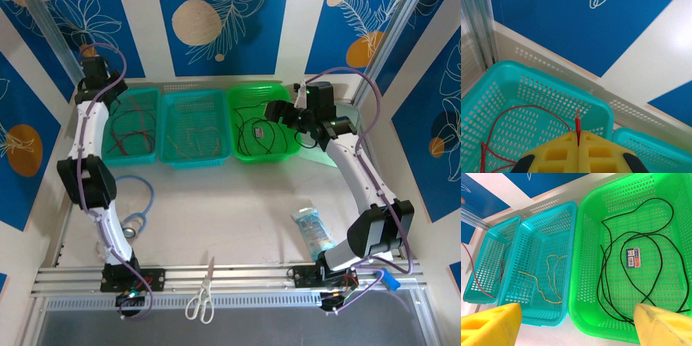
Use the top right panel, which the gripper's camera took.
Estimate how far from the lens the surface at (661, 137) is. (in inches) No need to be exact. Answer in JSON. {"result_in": 16}
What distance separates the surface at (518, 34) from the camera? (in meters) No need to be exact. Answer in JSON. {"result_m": 0.29}
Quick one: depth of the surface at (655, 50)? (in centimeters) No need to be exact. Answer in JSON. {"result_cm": 22}
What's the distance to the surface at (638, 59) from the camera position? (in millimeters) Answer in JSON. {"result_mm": 244}
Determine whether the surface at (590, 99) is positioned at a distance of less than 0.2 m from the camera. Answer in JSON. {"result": false}
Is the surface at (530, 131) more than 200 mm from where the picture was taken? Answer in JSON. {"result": true}
